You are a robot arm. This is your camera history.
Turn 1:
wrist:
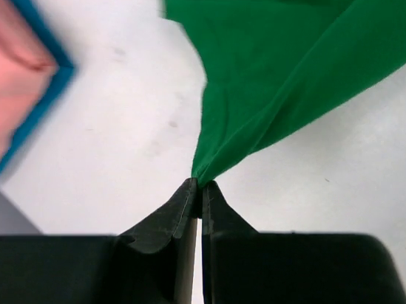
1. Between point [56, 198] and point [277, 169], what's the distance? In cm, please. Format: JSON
{"answer_cm": 29.5}
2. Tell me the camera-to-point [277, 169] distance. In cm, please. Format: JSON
{"answer_cm": 27.0}
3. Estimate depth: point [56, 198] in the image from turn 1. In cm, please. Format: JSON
{"answer_cm": 38.9}
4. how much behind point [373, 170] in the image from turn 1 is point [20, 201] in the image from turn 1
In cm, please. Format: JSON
{"answer_cm": 17.5}
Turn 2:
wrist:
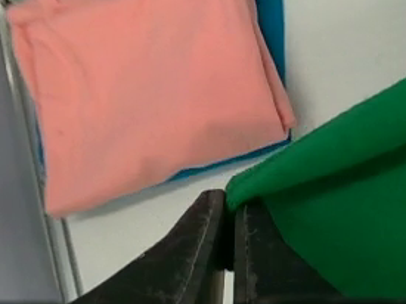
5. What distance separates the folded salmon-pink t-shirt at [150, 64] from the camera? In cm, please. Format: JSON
{"answer_cm": 51.8}
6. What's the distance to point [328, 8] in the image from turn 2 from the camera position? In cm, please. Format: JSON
{"answer_cm": 51.4}
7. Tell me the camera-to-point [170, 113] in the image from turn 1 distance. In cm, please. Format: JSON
{"answer_cm": 28.9}
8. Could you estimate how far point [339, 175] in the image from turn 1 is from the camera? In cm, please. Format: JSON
{"answer_cm": 25.2}
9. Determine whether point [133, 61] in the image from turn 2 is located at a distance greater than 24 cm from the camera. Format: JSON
{"answer": true}
